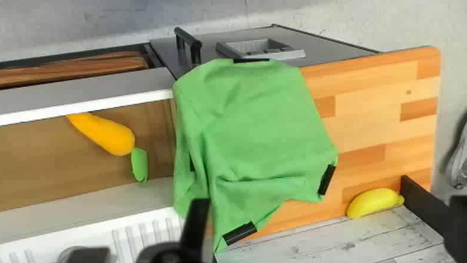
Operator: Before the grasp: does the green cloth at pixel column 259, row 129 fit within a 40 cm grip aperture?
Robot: yes
